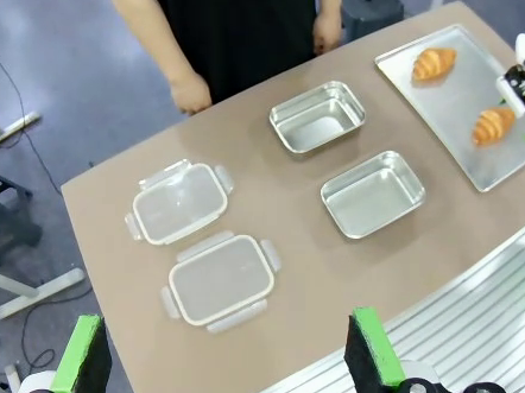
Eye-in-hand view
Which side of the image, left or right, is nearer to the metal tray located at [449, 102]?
right
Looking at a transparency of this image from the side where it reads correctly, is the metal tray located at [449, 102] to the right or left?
right
